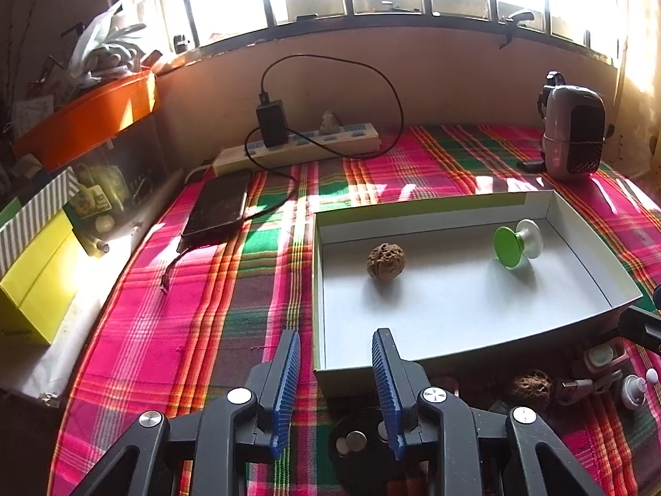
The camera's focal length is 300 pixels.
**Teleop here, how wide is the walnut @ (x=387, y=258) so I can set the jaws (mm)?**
30 mm

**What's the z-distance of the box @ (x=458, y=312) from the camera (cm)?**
19.7 cm

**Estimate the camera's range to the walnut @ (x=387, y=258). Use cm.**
21.4 cm

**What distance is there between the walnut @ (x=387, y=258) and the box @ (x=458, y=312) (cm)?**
6.4 cm

